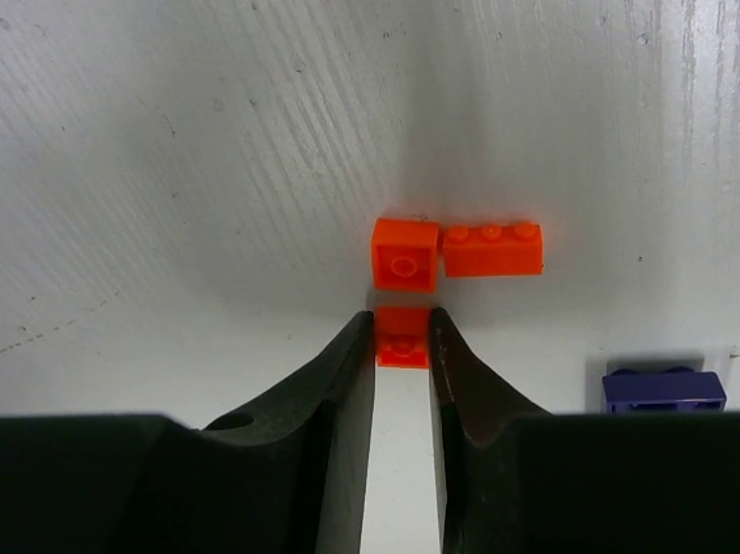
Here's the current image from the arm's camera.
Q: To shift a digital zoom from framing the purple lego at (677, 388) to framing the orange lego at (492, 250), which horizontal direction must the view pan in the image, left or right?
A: Left.
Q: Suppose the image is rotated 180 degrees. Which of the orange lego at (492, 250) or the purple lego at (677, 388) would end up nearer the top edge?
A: The purple lego.
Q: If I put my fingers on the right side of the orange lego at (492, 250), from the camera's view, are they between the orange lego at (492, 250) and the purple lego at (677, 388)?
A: Yes.
